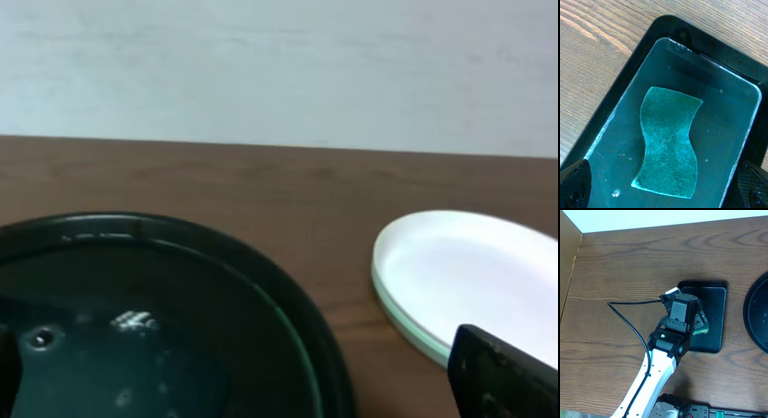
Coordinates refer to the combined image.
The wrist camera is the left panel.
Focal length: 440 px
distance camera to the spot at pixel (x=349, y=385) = 27.4 centimeters
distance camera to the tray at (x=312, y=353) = 29.8 centimeters
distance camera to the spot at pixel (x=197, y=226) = 39.3 centimeters
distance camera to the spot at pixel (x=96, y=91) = 55.7 centimeters
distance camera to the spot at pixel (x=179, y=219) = 39.8 centimeters
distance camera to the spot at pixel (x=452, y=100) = 60.7 centimeters
